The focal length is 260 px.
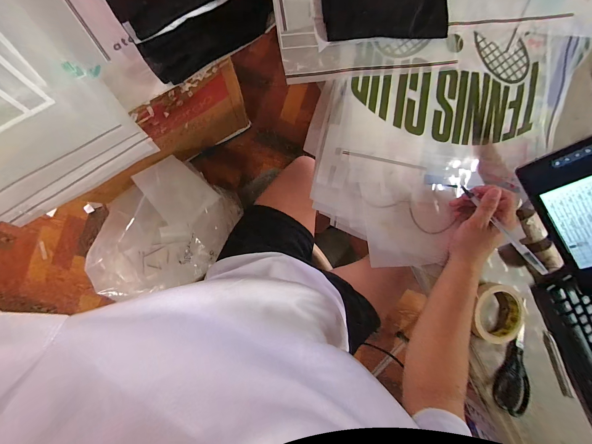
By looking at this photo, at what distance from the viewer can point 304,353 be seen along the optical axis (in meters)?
0.356

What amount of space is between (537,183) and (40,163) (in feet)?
2.574

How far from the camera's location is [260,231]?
635 mm

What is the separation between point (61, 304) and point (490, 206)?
4.745 ft

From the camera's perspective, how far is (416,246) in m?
0.436

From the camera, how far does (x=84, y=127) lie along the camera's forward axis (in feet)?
1.344

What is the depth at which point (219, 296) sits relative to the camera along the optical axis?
0.356 m

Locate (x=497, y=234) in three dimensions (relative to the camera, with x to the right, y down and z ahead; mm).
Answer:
(279, 18, 360)

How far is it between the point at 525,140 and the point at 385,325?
102.2cm

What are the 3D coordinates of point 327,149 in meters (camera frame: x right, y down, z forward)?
(0.051, -0.119, 0.425)

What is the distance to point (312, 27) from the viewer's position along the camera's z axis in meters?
0.394

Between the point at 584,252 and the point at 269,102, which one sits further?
the point at 269,102

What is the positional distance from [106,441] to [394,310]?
4.110ft

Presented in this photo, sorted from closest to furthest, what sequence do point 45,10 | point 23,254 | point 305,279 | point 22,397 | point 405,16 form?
1. point 22,397
2. point 45,10
3. point 405,16
4. point 305,279
5. point 23,254

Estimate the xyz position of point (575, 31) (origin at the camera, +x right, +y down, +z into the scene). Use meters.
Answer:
(0.487, -0.333, 0.454)

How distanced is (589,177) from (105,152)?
2.639ft

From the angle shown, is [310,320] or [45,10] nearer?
[45,10]

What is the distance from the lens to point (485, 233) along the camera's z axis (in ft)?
1.204

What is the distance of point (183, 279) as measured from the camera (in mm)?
860

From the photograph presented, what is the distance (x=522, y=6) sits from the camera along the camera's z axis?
17.23 inches

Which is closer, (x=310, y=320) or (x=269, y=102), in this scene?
(x=310, y=320)

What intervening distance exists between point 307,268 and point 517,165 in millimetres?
417

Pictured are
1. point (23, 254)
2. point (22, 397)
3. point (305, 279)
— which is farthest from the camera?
point (23, 254)
